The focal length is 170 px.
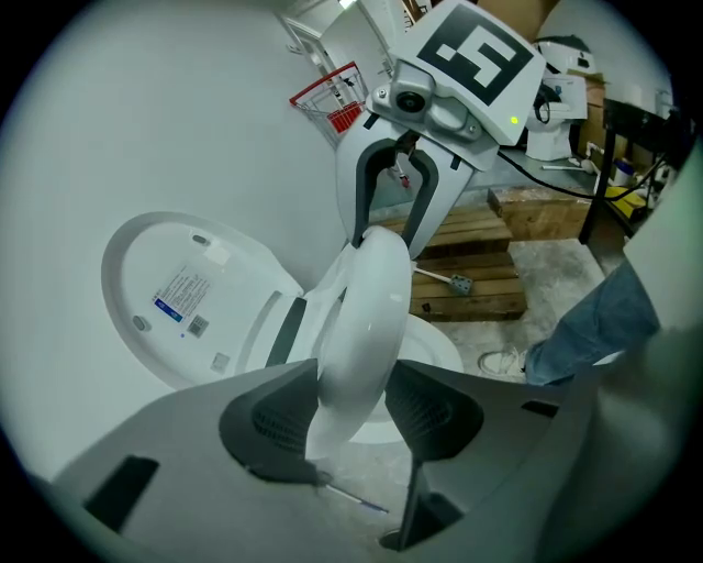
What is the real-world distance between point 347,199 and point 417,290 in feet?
2.578

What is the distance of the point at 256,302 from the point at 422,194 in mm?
516

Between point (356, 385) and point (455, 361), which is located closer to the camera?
point (356, 385)

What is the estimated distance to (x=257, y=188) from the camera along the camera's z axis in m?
0.595

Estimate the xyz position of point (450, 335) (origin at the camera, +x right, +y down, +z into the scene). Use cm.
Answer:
(47.5, 27.5, 71.0)

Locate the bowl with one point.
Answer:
[439,346]

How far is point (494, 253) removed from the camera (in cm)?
73.5

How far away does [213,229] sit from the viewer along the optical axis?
0.380 m

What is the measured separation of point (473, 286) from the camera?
70.1 cm

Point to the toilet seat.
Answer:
[368,320]

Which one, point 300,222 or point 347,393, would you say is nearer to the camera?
point 347,393

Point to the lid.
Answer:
(192, 298)

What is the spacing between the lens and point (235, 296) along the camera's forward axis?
1.391 ft

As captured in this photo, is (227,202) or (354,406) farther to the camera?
(227,202)

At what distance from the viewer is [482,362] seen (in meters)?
0.566

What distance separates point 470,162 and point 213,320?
0.565 metres

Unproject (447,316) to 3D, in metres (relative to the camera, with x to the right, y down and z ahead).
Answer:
(0.448, 0.175, 0.710)

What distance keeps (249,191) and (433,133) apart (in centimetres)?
71.3

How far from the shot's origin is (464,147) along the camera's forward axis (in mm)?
87

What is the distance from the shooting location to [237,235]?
0.412 m
